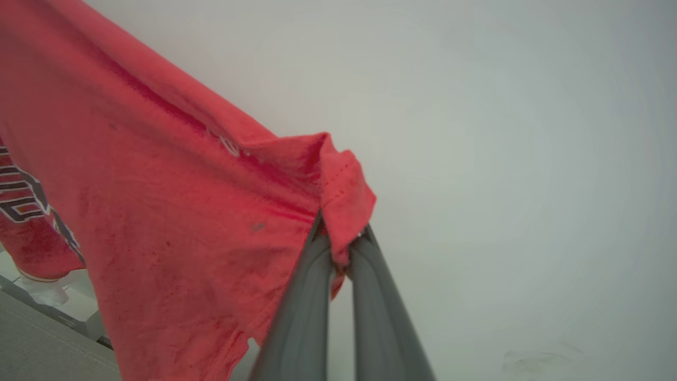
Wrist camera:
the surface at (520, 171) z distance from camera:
26.5 cm
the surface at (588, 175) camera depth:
25.5 cm
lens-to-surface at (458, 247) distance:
30.5 cm
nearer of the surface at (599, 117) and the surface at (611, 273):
the surface at (599, 117)
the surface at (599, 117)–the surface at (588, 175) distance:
5.7 cm
